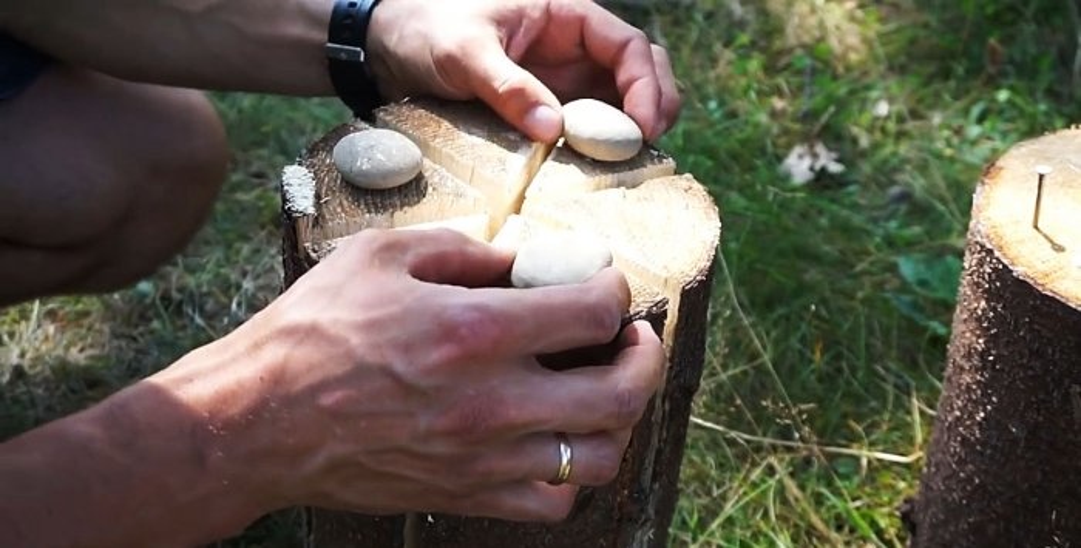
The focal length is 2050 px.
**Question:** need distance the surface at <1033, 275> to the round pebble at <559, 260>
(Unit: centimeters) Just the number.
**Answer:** 24.0

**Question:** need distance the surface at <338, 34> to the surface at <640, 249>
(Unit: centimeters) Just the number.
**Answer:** 21.4

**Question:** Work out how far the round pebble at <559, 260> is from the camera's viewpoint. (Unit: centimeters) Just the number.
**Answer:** 78.2

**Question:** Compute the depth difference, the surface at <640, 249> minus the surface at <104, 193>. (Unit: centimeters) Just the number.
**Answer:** -24.0

